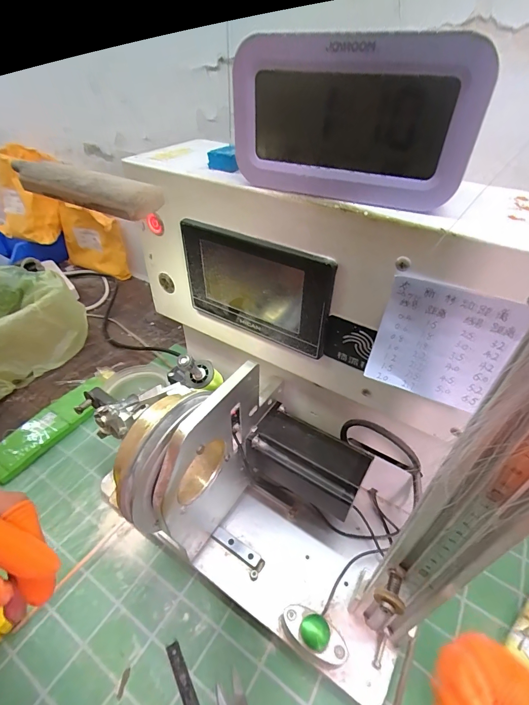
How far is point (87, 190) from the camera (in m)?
0.194
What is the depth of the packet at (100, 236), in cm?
83.7
